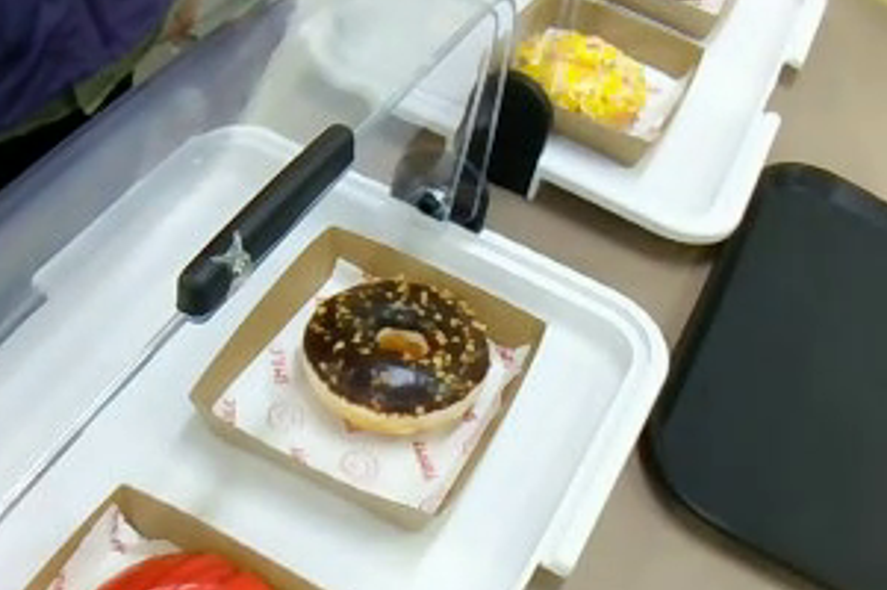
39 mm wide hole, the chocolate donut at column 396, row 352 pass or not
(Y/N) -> N
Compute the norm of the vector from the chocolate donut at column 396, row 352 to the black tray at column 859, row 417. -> 284 mm
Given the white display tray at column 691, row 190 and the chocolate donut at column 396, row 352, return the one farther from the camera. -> the white display tray
